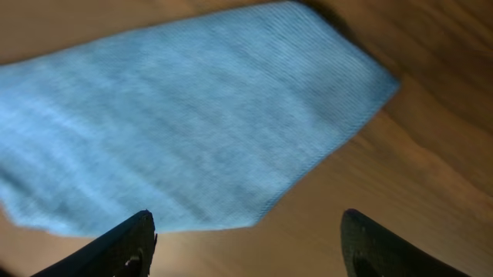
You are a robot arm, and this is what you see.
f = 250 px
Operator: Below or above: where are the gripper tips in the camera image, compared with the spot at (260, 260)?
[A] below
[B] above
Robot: B
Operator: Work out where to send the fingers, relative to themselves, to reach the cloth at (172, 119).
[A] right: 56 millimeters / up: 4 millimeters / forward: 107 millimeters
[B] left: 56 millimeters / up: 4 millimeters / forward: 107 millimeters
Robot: B
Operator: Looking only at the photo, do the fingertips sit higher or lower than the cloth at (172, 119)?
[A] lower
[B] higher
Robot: A
